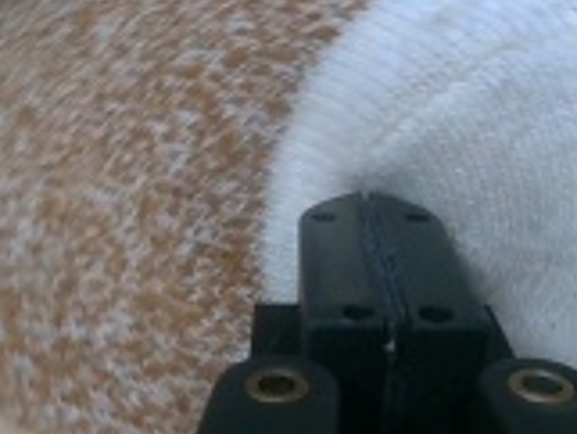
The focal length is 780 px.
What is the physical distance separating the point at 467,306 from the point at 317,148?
4.0 cm

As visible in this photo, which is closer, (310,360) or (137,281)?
(310,360)

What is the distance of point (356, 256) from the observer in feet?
0.285

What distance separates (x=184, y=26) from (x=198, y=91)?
13mm

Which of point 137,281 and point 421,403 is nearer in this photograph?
point 421,403

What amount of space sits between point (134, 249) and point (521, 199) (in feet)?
0.177

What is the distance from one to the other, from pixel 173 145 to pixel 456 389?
5.9 centimetres

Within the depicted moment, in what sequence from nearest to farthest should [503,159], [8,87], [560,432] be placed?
[560,432] → [503,159] → [8,87]

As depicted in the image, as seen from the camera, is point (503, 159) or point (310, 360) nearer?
point (310, 360)

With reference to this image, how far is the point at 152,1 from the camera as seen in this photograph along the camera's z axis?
0.422 feet

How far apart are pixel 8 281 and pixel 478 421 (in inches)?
2.92

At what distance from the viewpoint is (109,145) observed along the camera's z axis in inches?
4.65

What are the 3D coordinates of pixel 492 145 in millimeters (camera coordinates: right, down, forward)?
(27, -10, 105)

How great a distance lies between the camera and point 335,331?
7.4 cm

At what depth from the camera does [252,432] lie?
0.064 meters

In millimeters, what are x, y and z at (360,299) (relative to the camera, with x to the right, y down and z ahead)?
(7, 8, 78)

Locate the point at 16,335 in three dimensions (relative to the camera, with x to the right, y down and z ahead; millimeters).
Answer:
(-39, 17, 112)

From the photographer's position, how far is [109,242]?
0.370ft

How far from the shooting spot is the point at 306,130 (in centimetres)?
11.1

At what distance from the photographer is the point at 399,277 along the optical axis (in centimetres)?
8.2

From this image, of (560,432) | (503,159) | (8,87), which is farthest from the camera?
(8,87)

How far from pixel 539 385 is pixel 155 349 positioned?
55mm

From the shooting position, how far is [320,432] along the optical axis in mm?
63
